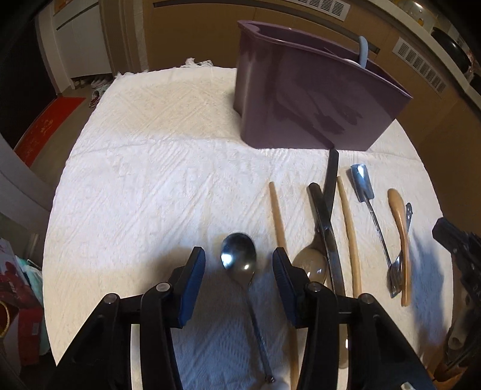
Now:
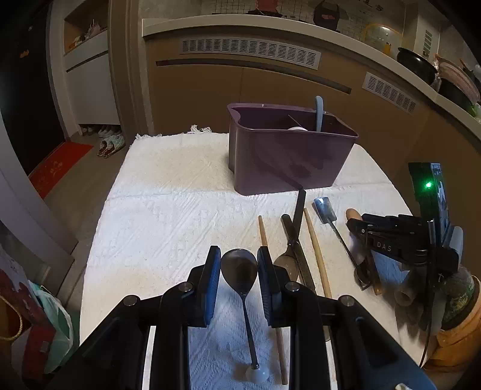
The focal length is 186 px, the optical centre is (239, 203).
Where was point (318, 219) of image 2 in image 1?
[354, 194]
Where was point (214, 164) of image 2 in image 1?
[213, 103]
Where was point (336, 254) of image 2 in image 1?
[371, 248]
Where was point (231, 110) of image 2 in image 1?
[246, 24]
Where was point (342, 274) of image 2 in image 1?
[375, 275]
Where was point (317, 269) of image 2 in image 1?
[349, 269]
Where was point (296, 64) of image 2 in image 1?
[320, 11]
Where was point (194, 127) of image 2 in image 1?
[190, 60]
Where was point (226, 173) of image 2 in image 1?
[229, 115]
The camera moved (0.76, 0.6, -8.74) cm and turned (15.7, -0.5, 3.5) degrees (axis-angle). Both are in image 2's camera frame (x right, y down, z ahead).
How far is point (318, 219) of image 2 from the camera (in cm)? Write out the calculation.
In image 1: (354, 194)
Lens distortion: too large to triangulate
Estimated depth ≈ 25.2 cm
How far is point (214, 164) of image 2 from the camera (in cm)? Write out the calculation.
In image 1: (213, 103)
Lens distortion: too large to triangulate
Estimated depth ≈ 30.7 cm
